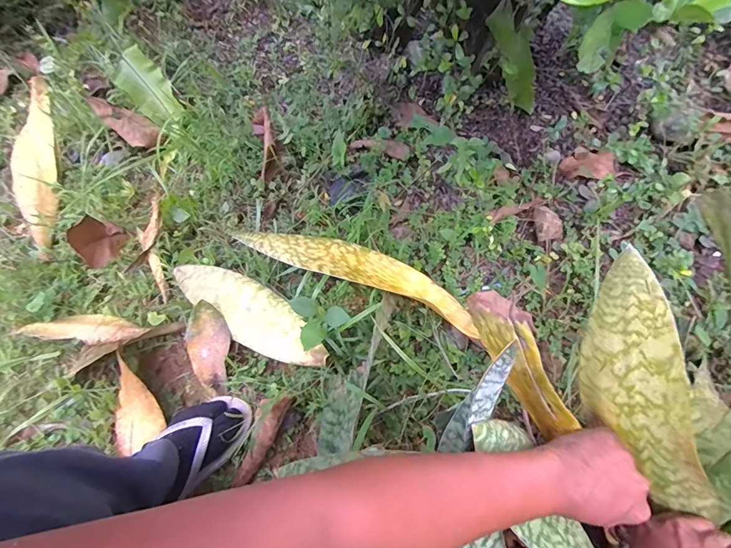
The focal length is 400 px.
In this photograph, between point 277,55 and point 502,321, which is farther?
point 277,55

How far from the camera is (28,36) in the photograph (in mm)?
1173

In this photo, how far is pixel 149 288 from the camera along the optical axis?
71.2cm

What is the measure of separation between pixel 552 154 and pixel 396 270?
1.411 ft

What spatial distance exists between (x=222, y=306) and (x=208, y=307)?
23 mm

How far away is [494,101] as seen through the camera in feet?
2.882

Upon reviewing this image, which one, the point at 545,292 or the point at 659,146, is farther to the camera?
the point at 659,146

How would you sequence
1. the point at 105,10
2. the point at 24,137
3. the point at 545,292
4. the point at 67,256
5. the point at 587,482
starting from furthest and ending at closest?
the point at 105,10, the point at 24,137, the point at 67,256, the point at 545,292, the point at 587,482

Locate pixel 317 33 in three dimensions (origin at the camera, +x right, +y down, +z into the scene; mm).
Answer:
(-152, -764, 1283)

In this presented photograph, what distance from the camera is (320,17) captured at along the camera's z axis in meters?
1.278

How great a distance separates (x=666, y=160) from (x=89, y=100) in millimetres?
1289

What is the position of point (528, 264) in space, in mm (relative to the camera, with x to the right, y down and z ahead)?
(291, -16, 720)

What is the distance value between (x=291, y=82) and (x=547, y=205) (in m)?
0.751

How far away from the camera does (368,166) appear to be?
33.34 inches

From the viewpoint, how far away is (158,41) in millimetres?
1132

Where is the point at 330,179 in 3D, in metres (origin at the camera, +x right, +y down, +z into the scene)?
(-0.075, -0.201, 0.859)

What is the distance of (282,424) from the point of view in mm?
606

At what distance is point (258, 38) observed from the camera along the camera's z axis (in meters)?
1.250

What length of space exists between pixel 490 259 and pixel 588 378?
38.0 centimetres

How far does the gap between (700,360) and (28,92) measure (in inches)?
63.41

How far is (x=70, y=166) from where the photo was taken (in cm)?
94.6

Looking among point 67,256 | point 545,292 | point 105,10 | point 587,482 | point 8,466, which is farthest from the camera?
point 105,10

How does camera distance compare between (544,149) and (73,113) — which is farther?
(73,113)
